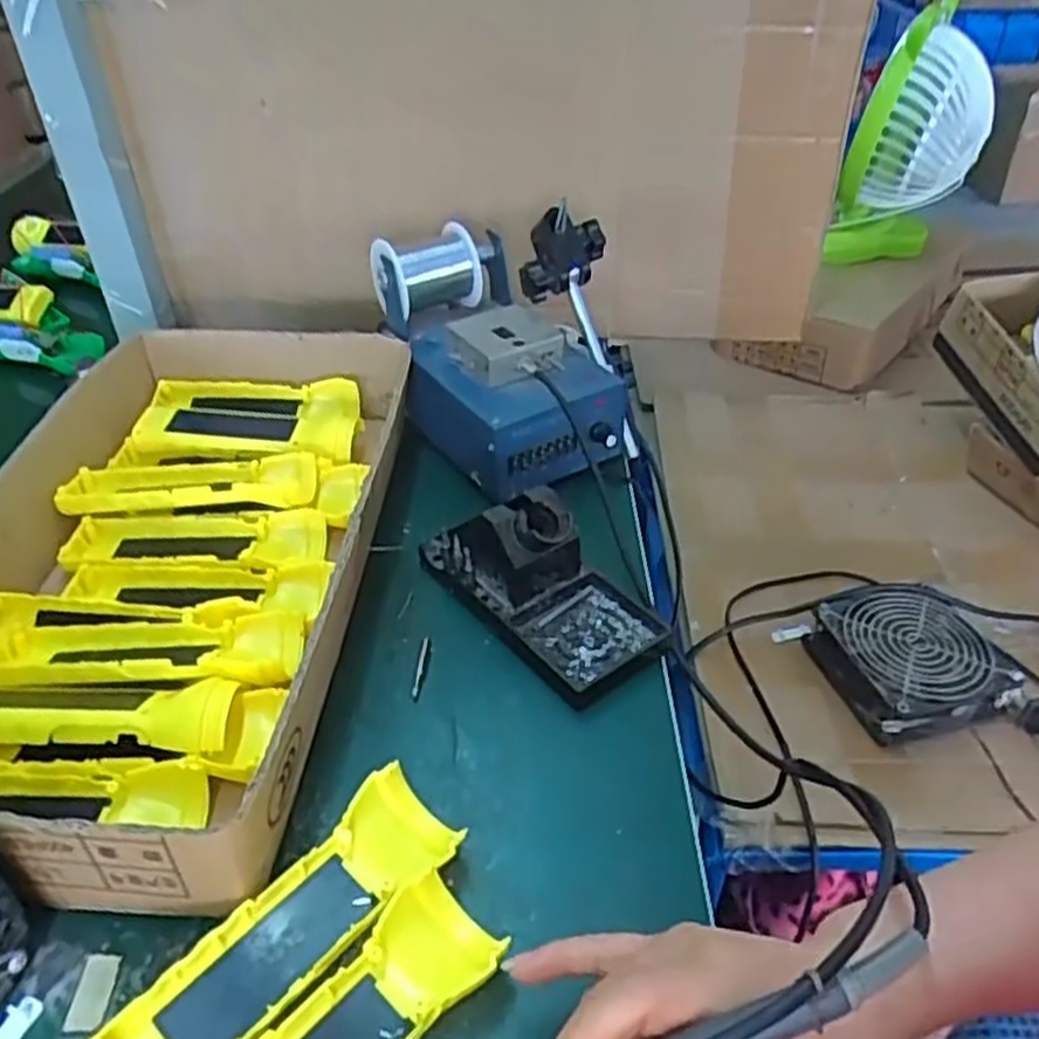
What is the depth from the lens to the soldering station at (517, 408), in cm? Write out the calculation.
Edge pixels: (407, 403), (627, 404)
Physical span across the view ≈ 16.3 cm
Span in the image = √((627 - 407)² + (404 - 403)²) = 220 px
Focal length ≈ 860 px
Depth = focal length × physical span / span in the image = 860 × 16.3 / 220 = 63.7 cm
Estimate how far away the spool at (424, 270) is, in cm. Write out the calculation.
Edge pixels: (373, 285), (480, 262)
Physical span across the view ≈ 8.6 cm
Span in the image = √((480 - 373)² + (285 - 262)²) = 109 px
Depth = focal length × physical span / span in the image = 860 × 8.6 / 109 = 67.9 cm
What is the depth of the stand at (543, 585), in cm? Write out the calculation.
Edge pixels: (478, 515), (617, 685)
Physical span across the view ≈ 13.0 cm
Span in the image = √((617 - 478)² + (685 - 515)²) = 220 px
Depth = focal length × physical span / span in the image = 860 × 13.0 / 220 = 50.8 cm
